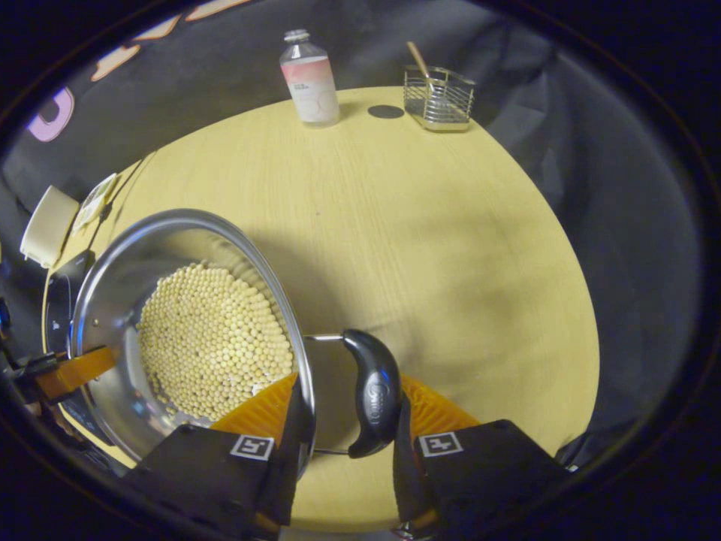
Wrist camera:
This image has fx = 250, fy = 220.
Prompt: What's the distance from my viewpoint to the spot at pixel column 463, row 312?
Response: 18.8 centimetres

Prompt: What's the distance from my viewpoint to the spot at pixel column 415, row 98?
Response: 25.7 centimetres

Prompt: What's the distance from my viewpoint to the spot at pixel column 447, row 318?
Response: 18.7 centimetres

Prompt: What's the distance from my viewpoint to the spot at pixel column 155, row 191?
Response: 27.9 centimetres

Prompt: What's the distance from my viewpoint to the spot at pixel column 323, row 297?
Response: 19.8 centimetres

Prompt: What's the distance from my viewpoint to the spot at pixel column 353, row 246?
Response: 21.6 centimetres

